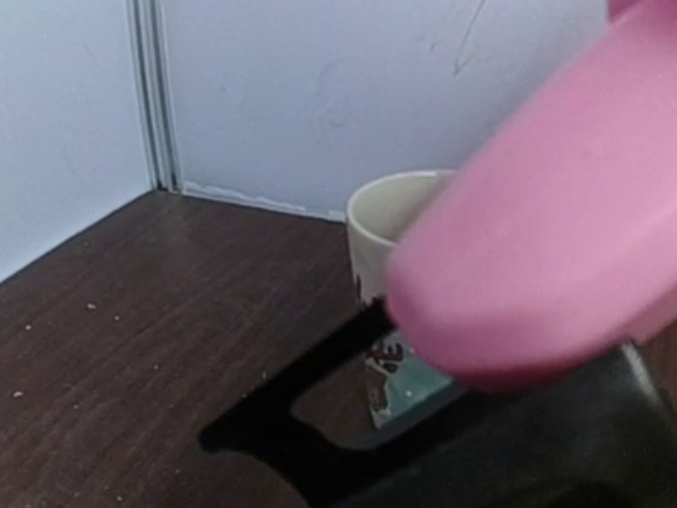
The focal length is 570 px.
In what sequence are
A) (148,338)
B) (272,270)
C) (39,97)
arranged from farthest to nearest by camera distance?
1. (39,97)
2. (272,270)
3. (148,338)

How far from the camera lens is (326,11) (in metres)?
0.549

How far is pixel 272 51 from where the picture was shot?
1.959 ft

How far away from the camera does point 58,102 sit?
0.566 meters

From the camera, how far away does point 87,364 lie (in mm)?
394

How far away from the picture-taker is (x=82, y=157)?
61.0cm

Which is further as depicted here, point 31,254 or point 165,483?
point 31,254

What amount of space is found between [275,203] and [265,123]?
0.099 meters

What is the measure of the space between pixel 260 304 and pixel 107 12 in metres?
0.410

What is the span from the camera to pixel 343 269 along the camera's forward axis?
49.4 centimetres

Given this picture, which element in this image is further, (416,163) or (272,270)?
(416,163)

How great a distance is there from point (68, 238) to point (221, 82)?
0.816 feet

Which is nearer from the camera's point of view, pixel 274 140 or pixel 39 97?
pixel 39 97

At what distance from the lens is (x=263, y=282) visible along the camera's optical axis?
481 mm

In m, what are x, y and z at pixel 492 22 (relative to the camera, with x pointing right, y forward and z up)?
(0.138, 0.481, 0.213)

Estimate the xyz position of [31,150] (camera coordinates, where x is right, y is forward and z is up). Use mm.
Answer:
(-330, 546, 107)

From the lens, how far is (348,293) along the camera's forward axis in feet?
1.510

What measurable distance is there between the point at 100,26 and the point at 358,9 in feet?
0.999

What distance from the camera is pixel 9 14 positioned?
0.482m

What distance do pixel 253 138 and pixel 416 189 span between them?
39.1 centimetres

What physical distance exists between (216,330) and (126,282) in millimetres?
124

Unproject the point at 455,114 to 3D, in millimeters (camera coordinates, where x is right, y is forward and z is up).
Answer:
(113, 537, 136)

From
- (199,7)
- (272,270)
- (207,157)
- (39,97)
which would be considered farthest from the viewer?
(207,157)
